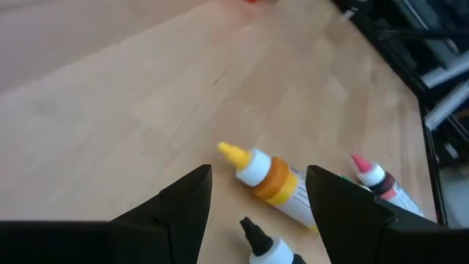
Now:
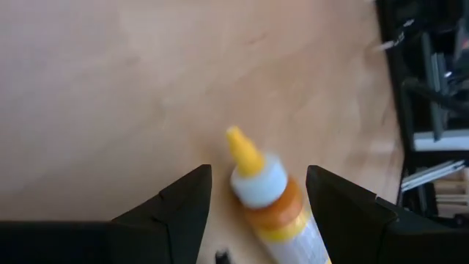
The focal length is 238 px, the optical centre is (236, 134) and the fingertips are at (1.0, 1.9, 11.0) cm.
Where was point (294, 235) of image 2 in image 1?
[291, 192]
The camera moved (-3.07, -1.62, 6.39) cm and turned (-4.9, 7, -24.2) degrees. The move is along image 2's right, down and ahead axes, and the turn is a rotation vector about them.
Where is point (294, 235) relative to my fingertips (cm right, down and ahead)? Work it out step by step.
In image 1: (291, 192)
Lens distortion: small
Without the rotation = (291, 192) rotated by (4.9, -7, 24.2) degrees = (238, 182)
Parallax in x = 238 - 294 = -56 px
Pixels from centre = 238 - 236 = 2 px
Depth = (focal length × move right - pixels from centre × move ahead) / parallax = (238 × (-3.07) - 2 × 6.39) / (-56) = (-730.66 - 12.78) / (-56) = -743.44 / (-56) = 13.3 cm
Right of the camera = (x - centre x) × depth / focal length = (294 - 236) × 13.3 / 238 = 3.2 cm
Down from the camera = (y - centre y) × depth / focal length = (235 - 134) × 13.3 / 238 = 5.6 cm
Offset = (right, down, depth) - fingertips = (3.2, 5.6, 13.3) - (1.0, 1.9, 11.0) = (2.2, 3.7, 2.3) cm
Between the fingers? no
